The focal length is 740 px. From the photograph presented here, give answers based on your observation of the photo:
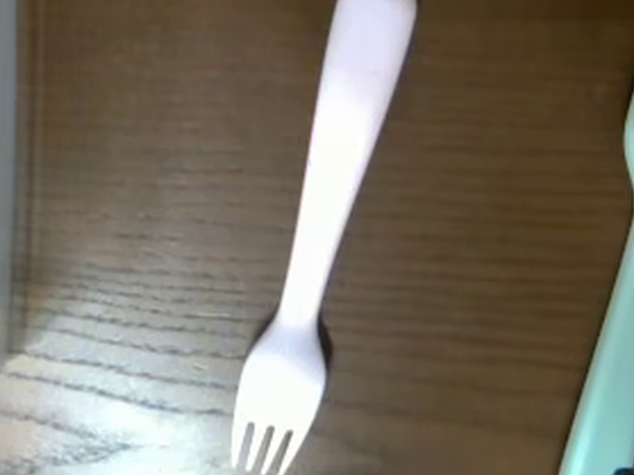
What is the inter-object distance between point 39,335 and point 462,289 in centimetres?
13.2

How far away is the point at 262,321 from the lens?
0.748 feet

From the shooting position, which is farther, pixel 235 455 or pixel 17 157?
pixel 235 455

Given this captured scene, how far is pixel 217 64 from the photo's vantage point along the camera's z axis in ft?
0.69

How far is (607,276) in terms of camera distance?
0.751 ft

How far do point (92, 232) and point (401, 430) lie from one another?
4.55 inches

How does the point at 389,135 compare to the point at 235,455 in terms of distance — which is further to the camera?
the point at 235,455

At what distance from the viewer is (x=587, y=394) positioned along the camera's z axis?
234mm

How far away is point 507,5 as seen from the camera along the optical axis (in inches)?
8.27

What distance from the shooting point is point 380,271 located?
22.6 cm

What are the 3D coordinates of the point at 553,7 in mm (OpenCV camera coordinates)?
(64, -63, 211)

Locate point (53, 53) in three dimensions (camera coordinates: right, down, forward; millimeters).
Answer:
(-76, -53, 207)

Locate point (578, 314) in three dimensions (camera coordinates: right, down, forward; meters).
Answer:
(0.078, 0.023, 0.231)

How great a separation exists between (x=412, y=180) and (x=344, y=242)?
0.088 ft

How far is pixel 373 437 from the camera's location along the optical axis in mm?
238

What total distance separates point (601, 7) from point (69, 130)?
15.3 centimetres

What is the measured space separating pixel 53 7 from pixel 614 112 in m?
0.16

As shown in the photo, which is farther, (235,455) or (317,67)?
(235,455)

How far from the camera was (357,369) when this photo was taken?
23.3 cm

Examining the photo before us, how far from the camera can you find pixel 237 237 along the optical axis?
0.22 meters

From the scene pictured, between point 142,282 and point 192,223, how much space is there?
0.97 inches
